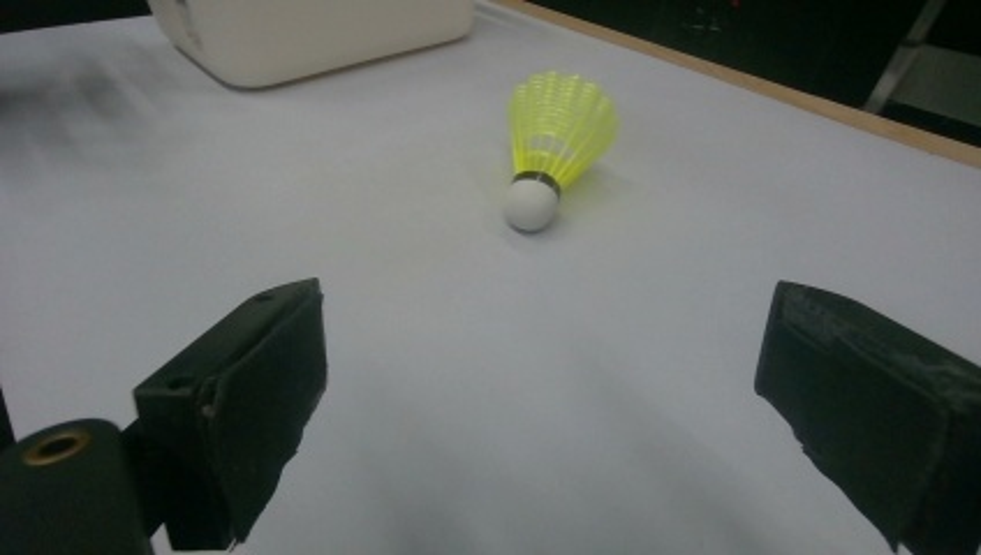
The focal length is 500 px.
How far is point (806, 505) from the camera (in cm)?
16.5
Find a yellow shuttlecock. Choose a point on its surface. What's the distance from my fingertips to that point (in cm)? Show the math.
Where the fingertips would meet: at (529, 306), depth ≈ 11.2 cm
Yellow shuttlecock: at (561, 109), depth ≈ 26.5 cm
Forward = object depth - fingertip depth = 26.5 - 11.2 = 15.3 cm
Right of the fingertips ≈ 2.9 cm
Down from the fingertips ≈ -9.5 cm
Distance = √(forward² + right² + down²) = √(15.3² + 2.9² + (-9.5)²) = 18.2 cm
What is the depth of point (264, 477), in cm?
6.9
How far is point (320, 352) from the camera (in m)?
0.09
